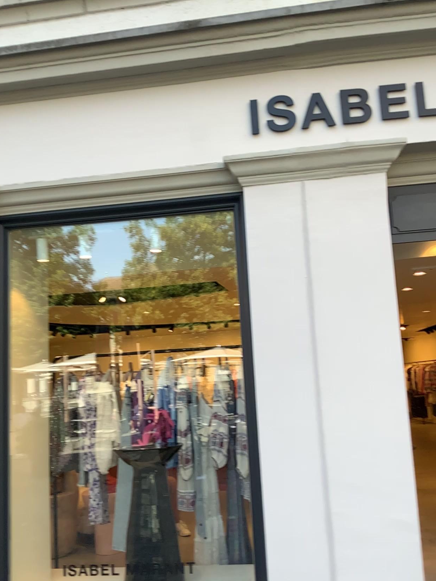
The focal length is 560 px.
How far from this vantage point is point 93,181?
117 inches

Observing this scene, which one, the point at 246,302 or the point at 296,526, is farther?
the point at 246,302

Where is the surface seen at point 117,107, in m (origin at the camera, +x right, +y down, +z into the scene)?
(-0.54, -0.98, 3.02)

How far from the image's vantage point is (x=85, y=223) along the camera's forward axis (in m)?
3.12

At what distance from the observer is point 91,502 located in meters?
3.72

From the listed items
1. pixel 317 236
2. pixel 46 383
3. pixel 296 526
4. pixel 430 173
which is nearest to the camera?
pixel 296 526

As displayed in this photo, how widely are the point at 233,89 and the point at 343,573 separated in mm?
2422

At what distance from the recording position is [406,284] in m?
4.55

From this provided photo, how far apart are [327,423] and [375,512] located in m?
0.45

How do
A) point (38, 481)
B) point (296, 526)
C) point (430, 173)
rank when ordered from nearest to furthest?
1. point (296, 526)
2. point (430, 173)
3. point (38, 481)

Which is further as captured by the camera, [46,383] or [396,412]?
[46,383]

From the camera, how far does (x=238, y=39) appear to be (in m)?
2.78

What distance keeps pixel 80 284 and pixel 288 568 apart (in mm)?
2197

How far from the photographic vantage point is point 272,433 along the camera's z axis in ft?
8.71

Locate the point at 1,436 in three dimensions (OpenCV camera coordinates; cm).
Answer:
(-112, 76, 291)

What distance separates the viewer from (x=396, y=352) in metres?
2.65

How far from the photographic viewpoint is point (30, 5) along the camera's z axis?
3216mm

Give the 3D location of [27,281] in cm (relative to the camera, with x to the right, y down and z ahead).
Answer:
(-111, -5, 328)

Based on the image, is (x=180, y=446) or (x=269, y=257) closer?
(x=269, y=257)

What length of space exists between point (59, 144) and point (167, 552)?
90.7 inches

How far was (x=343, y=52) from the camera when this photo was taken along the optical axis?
2.86 m

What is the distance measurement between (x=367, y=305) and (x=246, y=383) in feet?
2.33

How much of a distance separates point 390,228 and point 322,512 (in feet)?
4.88
